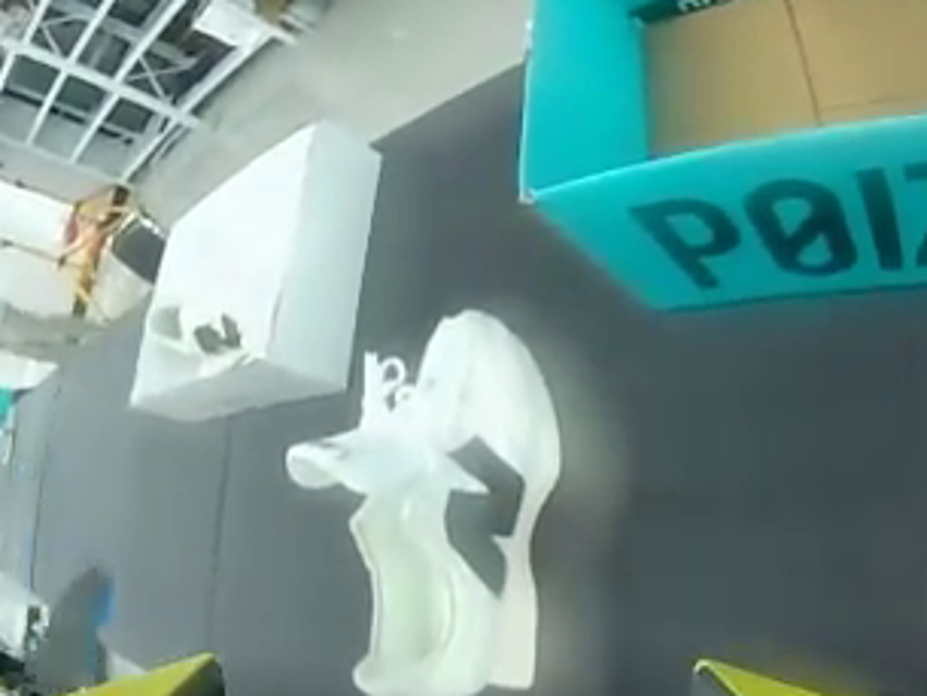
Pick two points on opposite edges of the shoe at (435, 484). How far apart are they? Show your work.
Actual size ≈ 24.2 cm
Edges: (395, 360), (501, 686)
Size in the image = √((501 − 395)² + (686 − 360)²) = 343 px
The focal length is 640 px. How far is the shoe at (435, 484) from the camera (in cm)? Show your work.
Depth = focal length × actual size / size in the image = 640 × 24.2 / 343 = 45.2 cm
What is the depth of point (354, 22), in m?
2.589
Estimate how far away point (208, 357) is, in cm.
76.2
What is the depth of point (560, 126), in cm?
35.3
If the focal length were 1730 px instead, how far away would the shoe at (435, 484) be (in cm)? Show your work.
Depth = focal length × actual size / size in the image = 1730 × 24.2 / 343 = 122.1 cm
